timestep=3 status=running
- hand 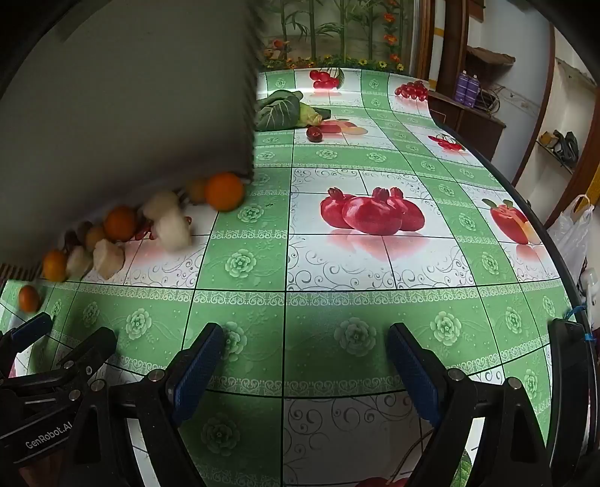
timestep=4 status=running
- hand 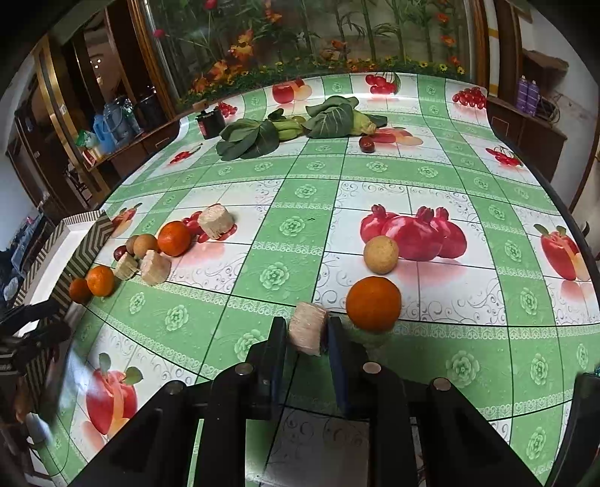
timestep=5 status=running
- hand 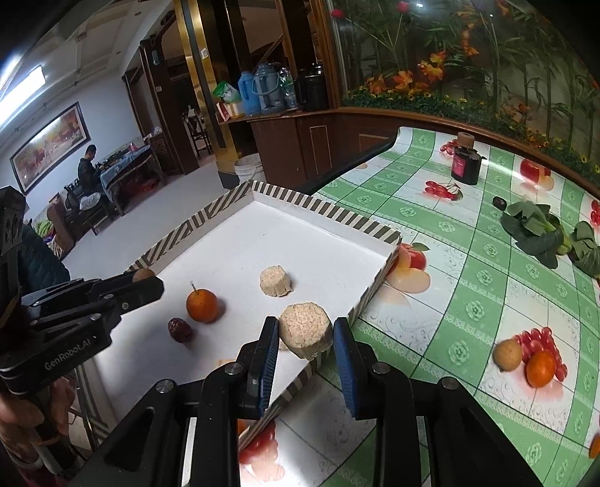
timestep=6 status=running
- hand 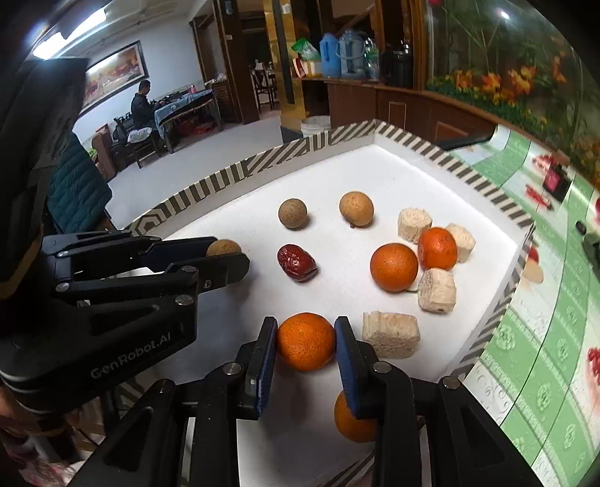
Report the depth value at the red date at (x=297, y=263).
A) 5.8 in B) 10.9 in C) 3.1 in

A

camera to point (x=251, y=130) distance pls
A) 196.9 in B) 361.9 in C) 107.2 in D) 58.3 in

C

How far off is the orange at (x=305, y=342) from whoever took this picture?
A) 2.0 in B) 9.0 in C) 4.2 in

C

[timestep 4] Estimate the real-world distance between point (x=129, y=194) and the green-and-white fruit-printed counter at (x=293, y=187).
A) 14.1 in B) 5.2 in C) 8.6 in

A

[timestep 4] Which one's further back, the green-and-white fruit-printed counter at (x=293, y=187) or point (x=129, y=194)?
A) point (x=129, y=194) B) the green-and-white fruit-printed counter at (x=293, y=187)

A

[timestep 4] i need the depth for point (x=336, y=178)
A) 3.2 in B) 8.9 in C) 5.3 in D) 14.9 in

B

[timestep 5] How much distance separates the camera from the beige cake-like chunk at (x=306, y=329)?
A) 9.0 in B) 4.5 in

B

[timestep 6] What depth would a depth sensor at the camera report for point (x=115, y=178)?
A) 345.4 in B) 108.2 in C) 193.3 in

B

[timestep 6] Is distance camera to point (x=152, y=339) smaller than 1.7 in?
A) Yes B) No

B

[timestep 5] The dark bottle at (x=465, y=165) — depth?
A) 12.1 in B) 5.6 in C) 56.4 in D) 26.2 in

A

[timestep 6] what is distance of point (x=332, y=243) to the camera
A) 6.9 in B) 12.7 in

A

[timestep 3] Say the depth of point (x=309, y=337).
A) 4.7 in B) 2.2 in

A

